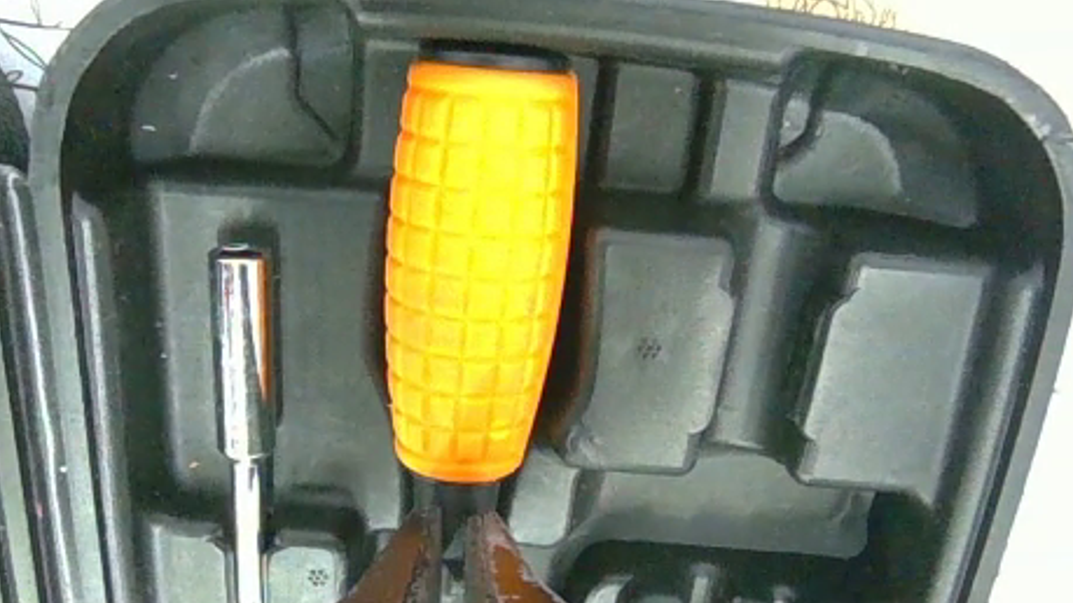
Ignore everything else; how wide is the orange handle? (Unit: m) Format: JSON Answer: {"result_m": 0.027}
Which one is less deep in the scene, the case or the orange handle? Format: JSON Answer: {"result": "orange handle"}
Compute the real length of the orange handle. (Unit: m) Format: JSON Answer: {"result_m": 0.065}
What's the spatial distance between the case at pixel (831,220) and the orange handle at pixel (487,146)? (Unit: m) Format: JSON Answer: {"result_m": 0.062}
